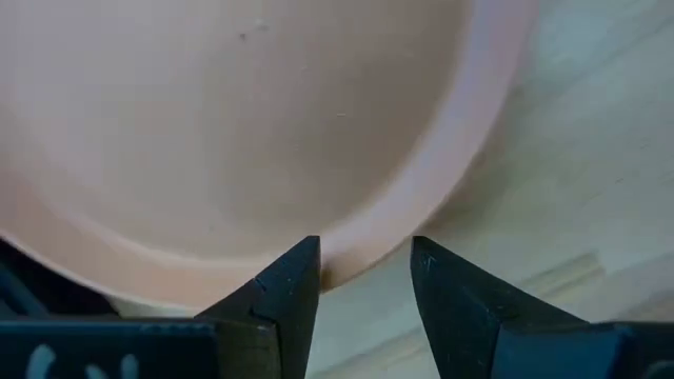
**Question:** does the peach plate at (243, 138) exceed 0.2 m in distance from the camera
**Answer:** No

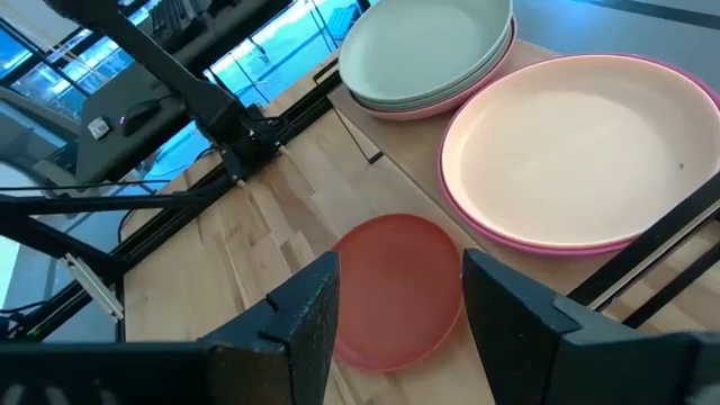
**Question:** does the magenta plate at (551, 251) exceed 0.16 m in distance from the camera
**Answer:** Yes

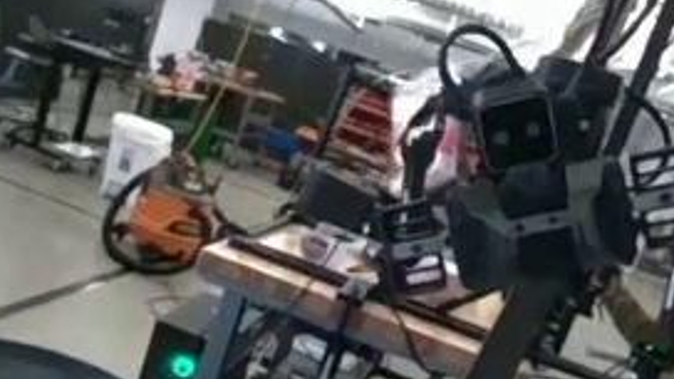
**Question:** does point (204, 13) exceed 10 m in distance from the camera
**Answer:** No

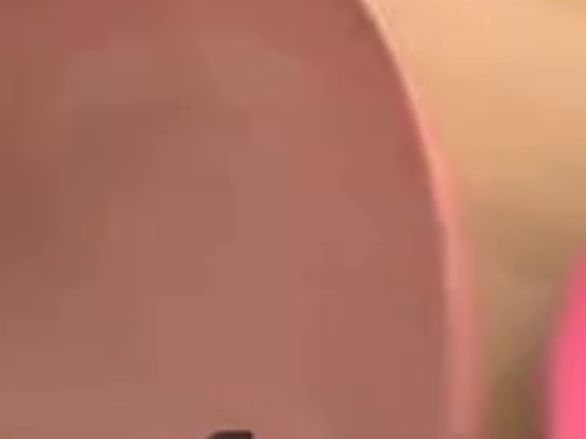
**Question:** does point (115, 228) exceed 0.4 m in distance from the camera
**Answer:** No

